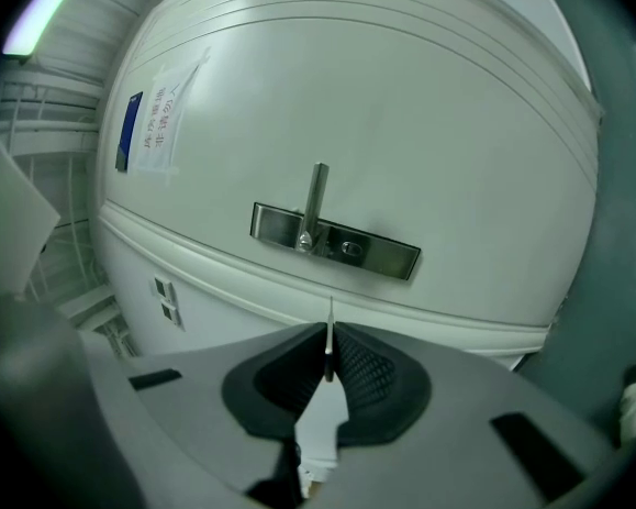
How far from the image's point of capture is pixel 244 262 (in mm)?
355

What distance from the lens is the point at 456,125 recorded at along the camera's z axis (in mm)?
190

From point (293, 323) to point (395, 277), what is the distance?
23.5 centimetres

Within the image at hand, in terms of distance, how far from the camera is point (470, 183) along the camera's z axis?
219mm

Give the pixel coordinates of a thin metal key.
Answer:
[328,338]

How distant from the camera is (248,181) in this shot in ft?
0.96

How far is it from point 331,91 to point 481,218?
0.38 meters

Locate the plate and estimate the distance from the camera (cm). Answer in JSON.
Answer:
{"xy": [336, 241], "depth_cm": 29.0}

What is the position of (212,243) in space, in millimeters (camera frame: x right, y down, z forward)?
(-246, -22, 354)

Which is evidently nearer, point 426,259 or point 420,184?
point 420,184

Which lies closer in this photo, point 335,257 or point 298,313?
point 335,257

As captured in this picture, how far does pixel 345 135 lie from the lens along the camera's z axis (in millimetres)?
238

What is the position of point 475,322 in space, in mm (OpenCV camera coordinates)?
(398, 186, 310)

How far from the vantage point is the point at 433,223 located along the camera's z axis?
258 millimetres

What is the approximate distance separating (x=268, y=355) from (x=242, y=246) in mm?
318

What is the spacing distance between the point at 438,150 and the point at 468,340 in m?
0.46

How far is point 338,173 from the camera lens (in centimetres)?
26.1

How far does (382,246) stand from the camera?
28.1 cm
